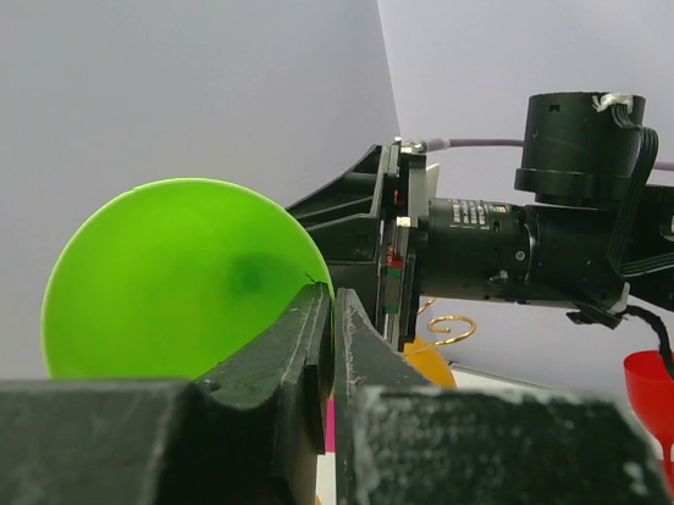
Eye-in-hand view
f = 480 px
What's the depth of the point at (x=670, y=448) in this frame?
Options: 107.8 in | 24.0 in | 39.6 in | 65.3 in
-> 24.0 in
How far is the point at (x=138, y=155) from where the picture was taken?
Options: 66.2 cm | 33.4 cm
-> 66.2 cm
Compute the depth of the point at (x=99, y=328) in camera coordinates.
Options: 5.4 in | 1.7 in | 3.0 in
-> 5.4 in
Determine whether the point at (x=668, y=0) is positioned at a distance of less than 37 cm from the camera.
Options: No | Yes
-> No
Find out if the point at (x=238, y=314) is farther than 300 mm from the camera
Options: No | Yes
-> No
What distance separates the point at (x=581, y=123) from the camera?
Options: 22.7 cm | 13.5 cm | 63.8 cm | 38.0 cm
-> 22.7 cm
